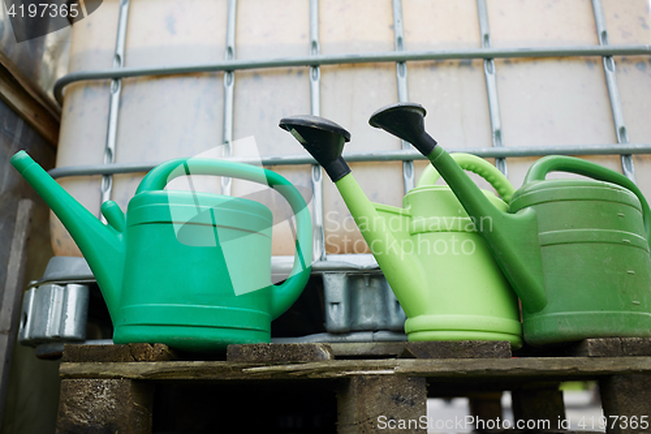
1. Longest visible extent of the wooden post @ (104, 407)?
A: 0.29 m
B: 0.14 m
B
2. Which has the larger depth value, the wooden plank @ (117, 353) or the curved handle @ (263, 179)?
A: the wooden plank
B: the curved handle
B
3. The watering can spout @ (478, 207) is bigger or the green watering can @ (184, 256) is bigger?
A: the green watering can
B: the watering can spout
A
